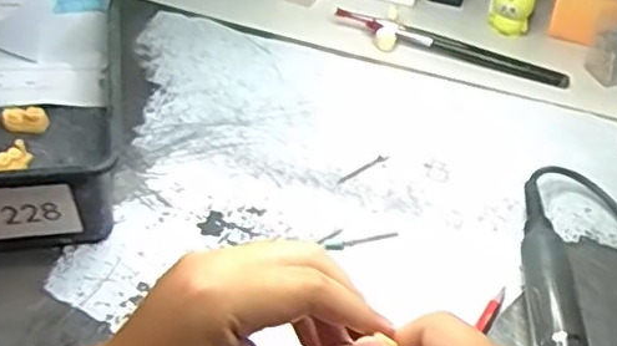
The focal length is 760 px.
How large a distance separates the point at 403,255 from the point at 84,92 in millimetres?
249

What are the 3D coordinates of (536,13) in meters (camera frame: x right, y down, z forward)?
(0.197, -0.137, 0.657)

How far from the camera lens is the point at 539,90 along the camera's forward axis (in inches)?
23.86

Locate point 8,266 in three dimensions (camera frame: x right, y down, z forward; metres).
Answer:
(-0.173, 0.055, 0.451)

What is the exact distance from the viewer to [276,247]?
332 mm

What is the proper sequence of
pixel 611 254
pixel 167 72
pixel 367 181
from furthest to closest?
pixel 167 72
pixel 367 181
pixel 611 254

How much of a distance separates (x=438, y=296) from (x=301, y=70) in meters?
0.240

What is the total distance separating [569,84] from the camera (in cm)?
60.4

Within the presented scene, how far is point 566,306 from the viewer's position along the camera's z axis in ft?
1.300

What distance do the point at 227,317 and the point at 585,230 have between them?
27.7 centimetres

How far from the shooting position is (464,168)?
51.6 centimetres

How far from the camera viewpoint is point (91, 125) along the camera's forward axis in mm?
527

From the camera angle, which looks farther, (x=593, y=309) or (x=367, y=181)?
(x=367, y=181)

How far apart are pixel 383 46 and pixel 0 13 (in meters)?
0.281

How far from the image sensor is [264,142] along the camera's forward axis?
20.88 inches

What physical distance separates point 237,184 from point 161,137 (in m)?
0.069

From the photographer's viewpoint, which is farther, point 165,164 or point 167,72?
point 167,72

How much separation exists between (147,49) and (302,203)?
198mm

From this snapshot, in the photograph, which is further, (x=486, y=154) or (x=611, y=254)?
(x=486, y=154)

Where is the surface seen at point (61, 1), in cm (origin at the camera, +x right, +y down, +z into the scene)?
(-16.0, -11.1, 52.5)

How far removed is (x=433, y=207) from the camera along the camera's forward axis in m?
0.488

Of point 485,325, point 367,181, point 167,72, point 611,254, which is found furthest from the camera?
point 167,72

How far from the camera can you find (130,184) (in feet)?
1.598
